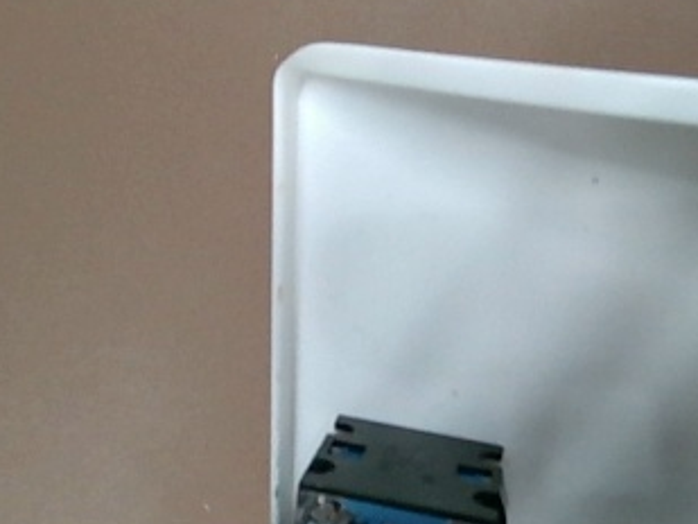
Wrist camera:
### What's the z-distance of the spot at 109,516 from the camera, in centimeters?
44.8 cm

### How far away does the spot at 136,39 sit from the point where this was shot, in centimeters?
37.6 cm

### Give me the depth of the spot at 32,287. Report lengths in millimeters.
420 mm

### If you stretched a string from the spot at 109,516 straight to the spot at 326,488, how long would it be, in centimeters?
33.7 cm

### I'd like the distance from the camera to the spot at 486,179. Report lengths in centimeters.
15.7 cm

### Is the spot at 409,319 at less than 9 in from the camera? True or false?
true

